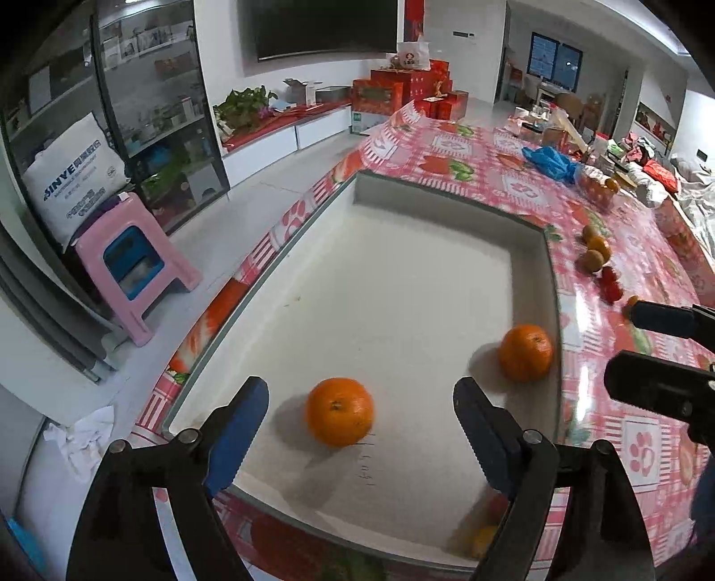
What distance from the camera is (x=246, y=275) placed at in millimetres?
190

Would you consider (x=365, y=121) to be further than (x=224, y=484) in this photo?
Yes

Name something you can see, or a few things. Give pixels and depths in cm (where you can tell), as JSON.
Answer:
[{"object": "orange", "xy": [339, 411], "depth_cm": 12.8}, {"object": "white tray", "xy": [452, 201], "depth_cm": 25.8}, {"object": "small yellow fruit", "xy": [482, 539]}, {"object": "small red fruit", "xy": [496, 506], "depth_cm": 11.8}]

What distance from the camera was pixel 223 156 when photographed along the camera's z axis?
115.2 centimetres

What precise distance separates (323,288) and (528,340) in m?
0.157

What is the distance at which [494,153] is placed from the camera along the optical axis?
44.2 centimetres

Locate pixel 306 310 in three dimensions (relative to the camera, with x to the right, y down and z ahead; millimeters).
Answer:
(-40, 4, 205)

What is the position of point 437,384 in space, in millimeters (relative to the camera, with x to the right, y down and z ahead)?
(51, 52, 170)

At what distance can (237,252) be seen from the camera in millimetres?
1074

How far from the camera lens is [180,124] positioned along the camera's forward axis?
2.863 ft

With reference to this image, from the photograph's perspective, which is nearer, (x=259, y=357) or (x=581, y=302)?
(x=259, y=357)

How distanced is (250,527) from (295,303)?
0.162m

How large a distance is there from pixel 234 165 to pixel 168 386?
4.850 feet

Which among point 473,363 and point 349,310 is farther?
point 349,310

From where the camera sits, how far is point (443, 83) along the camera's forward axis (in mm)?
2114

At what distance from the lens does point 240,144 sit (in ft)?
3.902

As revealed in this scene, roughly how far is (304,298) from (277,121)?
1.674m

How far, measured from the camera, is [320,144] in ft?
5.724
